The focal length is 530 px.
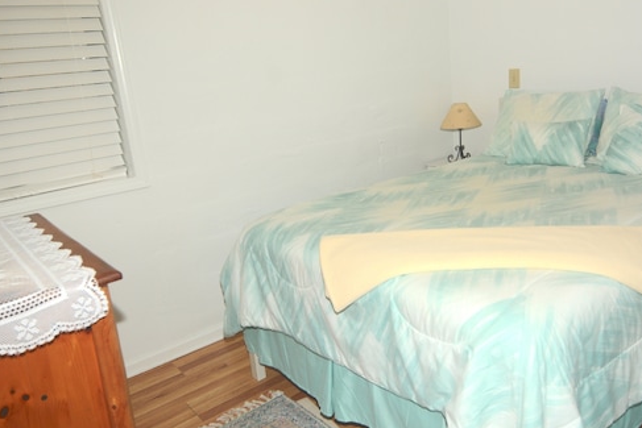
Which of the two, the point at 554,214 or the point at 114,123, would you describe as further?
the point at 114,123

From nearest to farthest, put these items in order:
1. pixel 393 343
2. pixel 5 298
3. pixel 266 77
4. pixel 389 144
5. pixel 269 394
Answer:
pixel 5 298, pixel 393 343, pixel 269 394, pixel 266 77, pixel 389 144

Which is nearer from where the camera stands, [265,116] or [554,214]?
[554,214]

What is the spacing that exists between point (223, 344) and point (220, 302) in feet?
0.71

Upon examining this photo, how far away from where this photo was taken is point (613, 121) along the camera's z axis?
2471 mm

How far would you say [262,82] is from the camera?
277 centimetres

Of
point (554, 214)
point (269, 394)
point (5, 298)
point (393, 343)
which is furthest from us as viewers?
point (269, 394)

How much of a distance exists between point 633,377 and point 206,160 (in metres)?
2.00

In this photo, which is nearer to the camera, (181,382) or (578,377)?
(578,377)

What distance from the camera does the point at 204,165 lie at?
2.64m

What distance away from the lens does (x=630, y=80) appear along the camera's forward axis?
2.71m

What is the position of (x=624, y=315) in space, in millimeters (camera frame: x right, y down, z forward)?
(804, 269, 1375)

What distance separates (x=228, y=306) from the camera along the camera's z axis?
2306 millimetres

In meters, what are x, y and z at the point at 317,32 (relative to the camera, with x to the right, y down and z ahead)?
(-0.02, -1.01, 2.94)

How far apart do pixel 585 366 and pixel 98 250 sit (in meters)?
2.00

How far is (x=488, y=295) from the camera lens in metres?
1.34

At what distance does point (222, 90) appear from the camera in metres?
2.63

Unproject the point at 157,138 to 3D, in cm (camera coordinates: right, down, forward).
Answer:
(-75, -35, 248)

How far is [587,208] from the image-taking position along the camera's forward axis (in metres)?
1.91

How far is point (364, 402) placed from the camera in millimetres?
1796

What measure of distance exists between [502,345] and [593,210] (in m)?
0.92

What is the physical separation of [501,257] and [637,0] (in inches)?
77.7

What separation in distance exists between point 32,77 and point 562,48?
270cm
